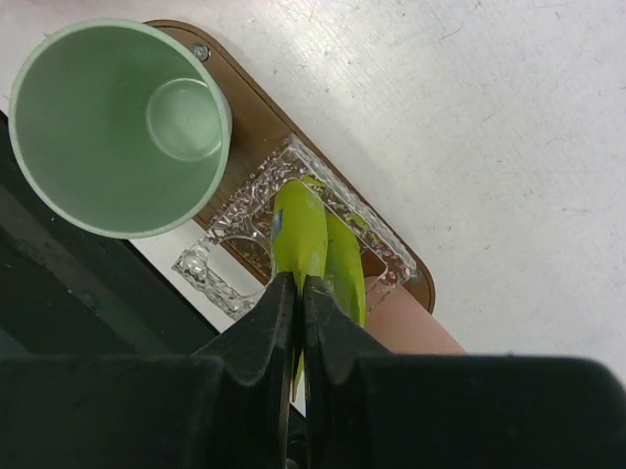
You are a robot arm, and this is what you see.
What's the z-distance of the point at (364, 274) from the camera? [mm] 249 mm
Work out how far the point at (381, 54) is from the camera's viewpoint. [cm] 31.3 cm
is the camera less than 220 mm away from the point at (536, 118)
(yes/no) No
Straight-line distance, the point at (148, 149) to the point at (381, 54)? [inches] 7.0 in
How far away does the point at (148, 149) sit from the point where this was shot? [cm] 28.5 cm
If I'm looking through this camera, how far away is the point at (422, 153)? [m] 0.337 m
